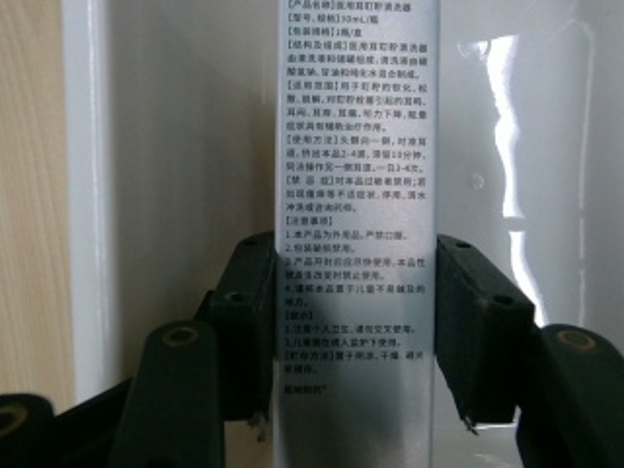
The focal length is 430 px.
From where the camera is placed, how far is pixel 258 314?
6.9 centimetres

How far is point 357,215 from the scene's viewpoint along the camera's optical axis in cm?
8.0

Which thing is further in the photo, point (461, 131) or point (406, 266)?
point (461, 131)

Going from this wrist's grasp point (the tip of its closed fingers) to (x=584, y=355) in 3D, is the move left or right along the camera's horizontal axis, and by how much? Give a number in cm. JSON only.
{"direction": "right", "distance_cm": 3.2}

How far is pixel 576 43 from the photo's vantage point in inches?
6.84

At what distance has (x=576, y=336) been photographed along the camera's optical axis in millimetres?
67

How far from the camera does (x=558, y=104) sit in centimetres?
17.6

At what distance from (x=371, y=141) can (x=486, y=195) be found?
119mm

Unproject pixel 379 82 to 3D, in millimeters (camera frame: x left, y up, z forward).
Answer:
(-13, 29, 80)

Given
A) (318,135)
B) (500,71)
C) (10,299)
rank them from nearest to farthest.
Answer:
(318,135) < (500,71) < (10,299)

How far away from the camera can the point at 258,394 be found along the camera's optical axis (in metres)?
0.073

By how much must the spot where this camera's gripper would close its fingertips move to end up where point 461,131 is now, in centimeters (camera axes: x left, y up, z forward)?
(-5.5, 5.0, 6.8)

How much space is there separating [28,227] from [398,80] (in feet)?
0.644

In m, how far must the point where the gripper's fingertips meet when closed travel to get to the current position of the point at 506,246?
0.101

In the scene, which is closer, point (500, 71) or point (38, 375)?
point (500, 71)

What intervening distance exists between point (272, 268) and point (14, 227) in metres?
0.181

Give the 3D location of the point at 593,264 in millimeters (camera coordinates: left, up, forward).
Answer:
(-119, -13, 178)

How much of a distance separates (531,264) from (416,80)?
13.1 cm

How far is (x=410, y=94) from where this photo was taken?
3.18 inches

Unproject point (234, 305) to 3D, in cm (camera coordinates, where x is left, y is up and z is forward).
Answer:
(1.2, -1.1, 6.8)

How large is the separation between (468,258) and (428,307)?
0.013 metres

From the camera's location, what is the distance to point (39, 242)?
201 millimetres

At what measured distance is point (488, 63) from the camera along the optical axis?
0.178 m

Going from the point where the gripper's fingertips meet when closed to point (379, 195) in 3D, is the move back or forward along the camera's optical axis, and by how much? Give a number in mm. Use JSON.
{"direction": "back", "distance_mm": 32}

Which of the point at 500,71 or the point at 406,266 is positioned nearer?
the point at 406,266

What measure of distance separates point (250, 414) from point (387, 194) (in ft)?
0.154

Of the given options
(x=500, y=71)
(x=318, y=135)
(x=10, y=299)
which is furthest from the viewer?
(x=10, y=299)
